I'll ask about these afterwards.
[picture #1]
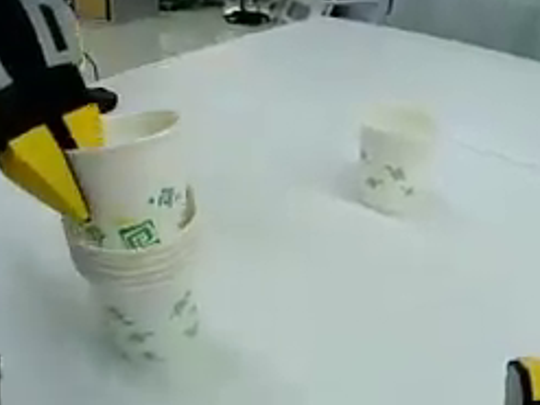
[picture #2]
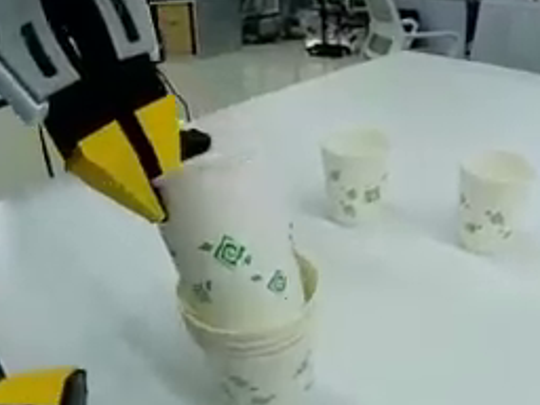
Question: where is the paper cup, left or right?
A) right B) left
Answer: A) right

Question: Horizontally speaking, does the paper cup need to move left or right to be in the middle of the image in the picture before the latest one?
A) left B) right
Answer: A) left

